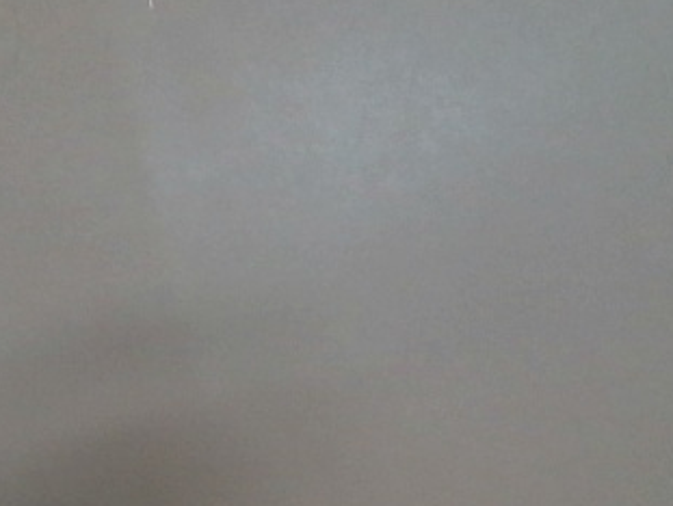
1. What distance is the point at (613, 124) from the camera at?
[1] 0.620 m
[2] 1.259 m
[1]
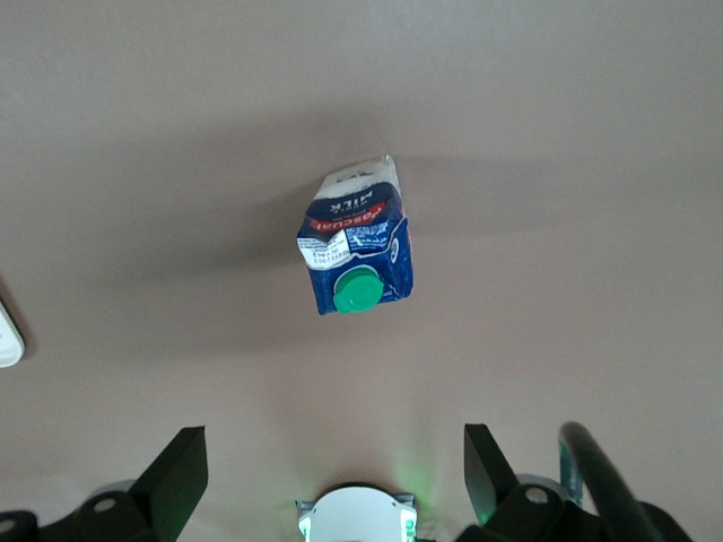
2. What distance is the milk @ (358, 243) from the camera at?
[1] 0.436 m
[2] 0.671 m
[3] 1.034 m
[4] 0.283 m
[4]
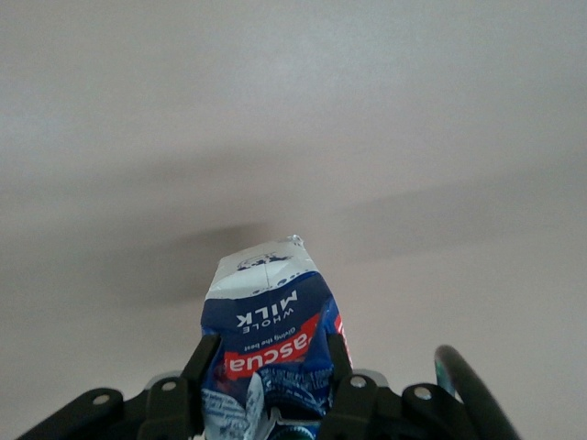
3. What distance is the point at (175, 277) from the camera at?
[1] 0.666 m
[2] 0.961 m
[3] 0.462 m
[3]
